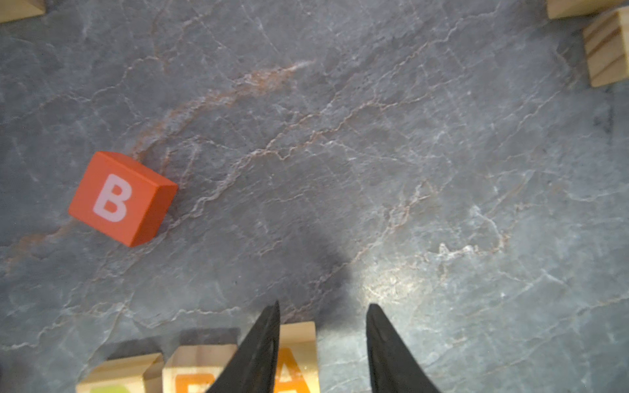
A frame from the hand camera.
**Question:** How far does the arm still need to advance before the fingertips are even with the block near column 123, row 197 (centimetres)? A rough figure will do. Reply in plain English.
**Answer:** The forward offset of the block near column 123, row 197 from the gripper's fingertips along the approach axis is 2 centimetres.

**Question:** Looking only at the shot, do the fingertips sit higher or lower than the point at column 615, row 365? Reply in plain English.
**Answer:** In the shot, the fingertips appear higher than the point at column 615, row 365.

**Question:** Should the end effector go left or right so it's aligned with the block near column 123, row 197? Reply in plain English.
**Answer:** Relative to the end effector, the block near column 123, row 197 falls on the left.

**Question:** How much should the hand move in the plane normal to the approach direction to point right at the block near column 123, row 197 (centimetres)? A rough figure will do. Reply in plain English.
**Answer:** In the gripper's own frame, pointing the fingers straight at the block near column 123, row 197 calls for a shift of 8 centimetres left and 4 centimetres up.

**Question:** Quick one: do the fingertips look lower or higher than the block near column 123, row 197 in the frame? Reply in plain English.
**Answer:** The fingertips are lower in the frame.

